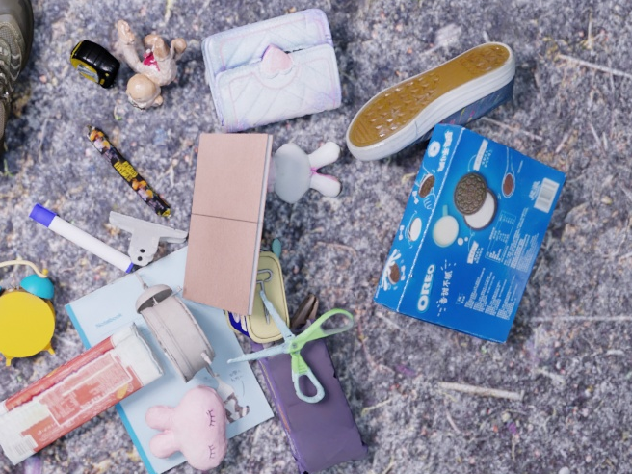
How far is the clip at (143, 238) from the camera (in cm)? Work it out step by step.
Edges: (108, 219), (185, 240)
Actual span across the line of sight ≈ 10.0 cm
Span in the image = √((185 − 108)² + (240 − 219)²) = 80 px
Focal length ≈ 880 px
Depth = focal length × actual span ÷ span in the image = 880 × 10.0 ÷ 80 = 110.0 cm
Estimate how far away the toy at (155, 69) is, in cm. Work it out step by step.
Edges: (120, 20), (160, 106)
Actual span across the line of sight ≈ 11.6 cm
Span in the image = √((160 − 120)² + (106 − 20)²) = 95 px
Depth = focal length × actual span ÷ span in the image = 880 × 11.6 ÷ 95 = 107.5 cm
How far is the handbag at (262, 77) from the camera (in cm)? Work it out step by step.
Edges: (207, 84), (335, 54)
Actual span across the line of sight ≈ 16.3 cm
Span in the image = √((335 − 207)² + (84 − 54)²) = 131 px
Depth = focal length × actual span ÷ span in the image = 880 × 16.3 ÷ 131 = 109.5 cm
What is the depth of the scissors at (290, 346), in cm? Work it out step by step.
Edges: (229, 359), (321, 400)
Actual span across the line of sight ≈ 12.1 cm
Span in the image = √((321 − 229)² + (400 − 359)²) = 101 px
Depth = focal length × actual span ÷ span in the image = 880 × 12.1 ÷ 101 = 105.4 cm
